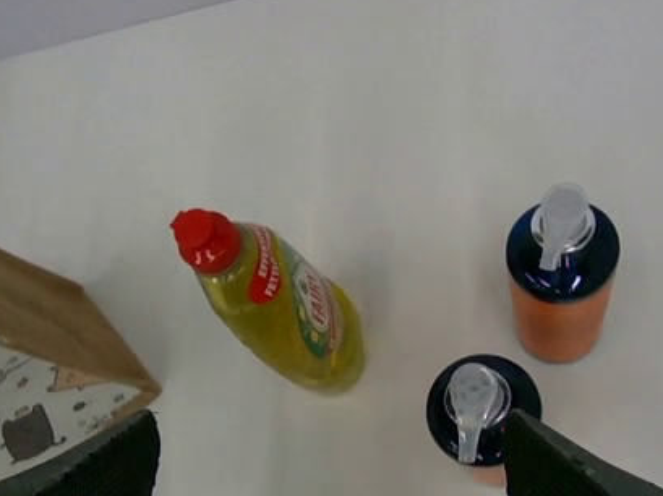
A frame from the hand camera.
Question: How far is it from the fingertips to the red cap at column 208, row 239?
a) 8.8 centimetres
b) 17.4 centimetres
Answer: b

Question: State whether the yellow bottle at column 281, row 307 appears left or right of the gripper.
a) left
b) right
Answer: a

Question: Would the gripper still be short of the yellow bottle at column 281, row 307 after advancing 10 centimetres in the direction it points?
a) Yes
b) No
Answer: a

